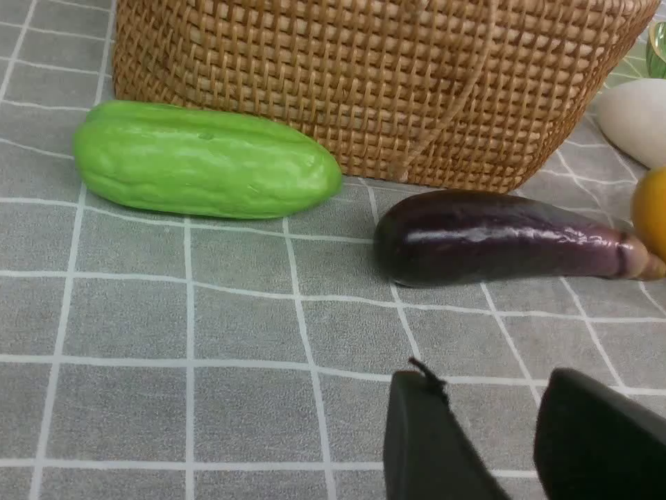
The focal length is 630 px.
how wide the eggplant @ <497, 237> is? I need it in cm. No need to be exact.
4
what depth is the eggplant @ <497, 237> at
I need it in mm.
281
